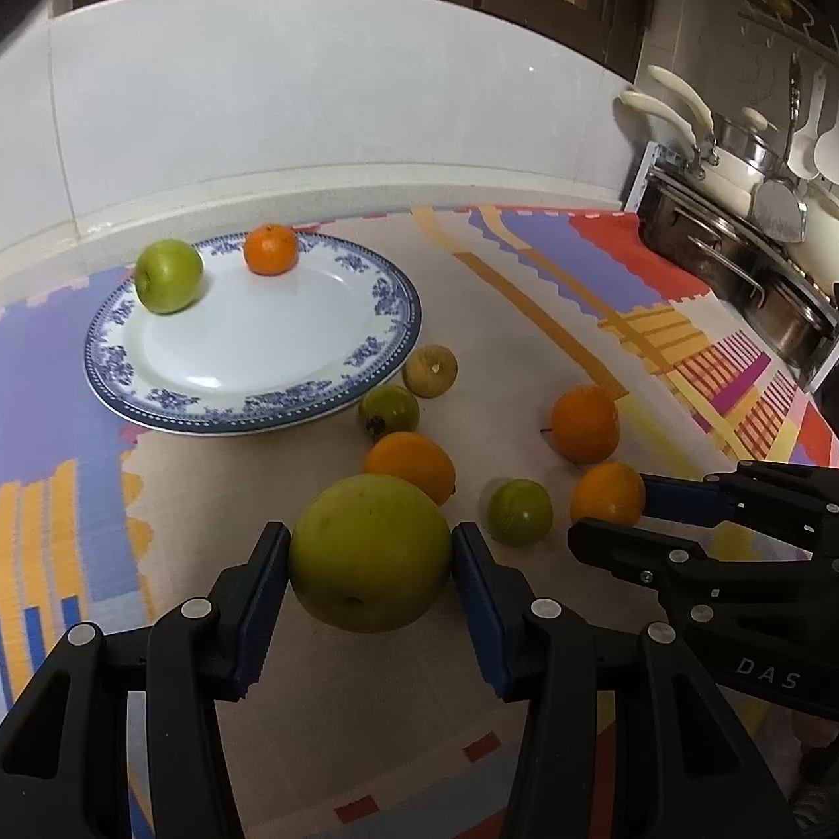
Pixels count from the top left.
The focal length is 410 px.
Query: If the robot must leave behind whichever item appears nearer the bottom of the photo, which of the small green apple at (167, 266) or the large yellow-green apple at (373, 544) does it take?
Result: the small green apple
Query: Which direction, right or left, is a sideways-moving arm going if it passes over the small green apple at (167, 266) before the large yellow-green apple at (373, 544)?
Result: right
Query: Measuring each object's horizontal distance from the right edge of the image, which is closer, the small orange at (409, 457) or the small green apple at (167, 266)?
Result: the small orange
